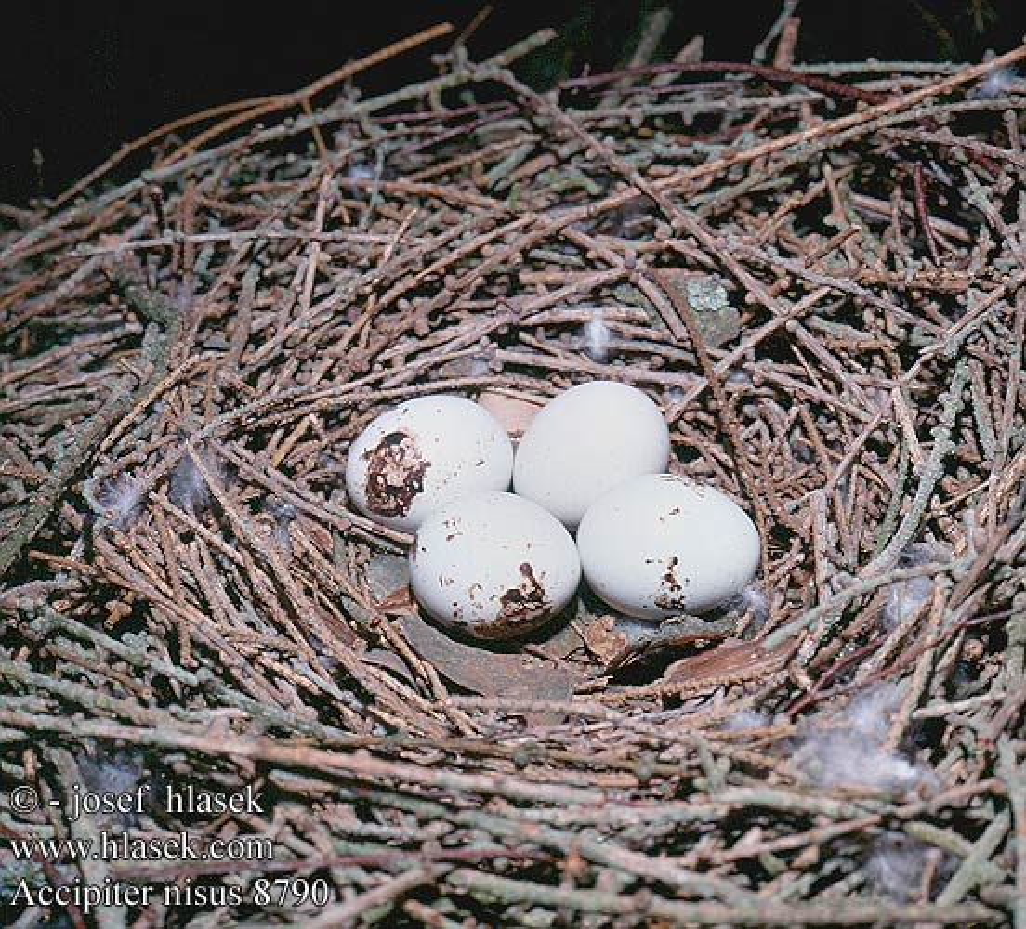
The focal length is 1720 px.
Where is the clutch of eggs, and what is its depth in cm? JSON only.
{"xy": [547, 504], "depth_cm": 38.9}
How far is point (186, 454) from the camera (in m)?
0.383
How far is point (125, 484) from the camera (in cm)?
37.6
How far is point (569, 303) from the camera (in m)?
0.421
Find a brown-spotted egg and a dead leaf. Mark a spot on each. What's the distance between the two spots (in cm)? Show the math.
Brown-spotted egg: at (426, 459), depth ≈ 38.2 cm
Dead leaf: at (729, 662), depth ≈ 36.2 cm
Difference across the image ≈ 7.8 cm
Depth difference = 38.2 − 36.2 = 2.0 cm
Total distance = √(difference across the image² + depth difference²) = √(7.8² + 2.0²) = 8.1 cm
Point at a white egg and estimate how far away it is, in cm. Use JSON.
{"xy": [666, 547], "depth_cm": 36.4}
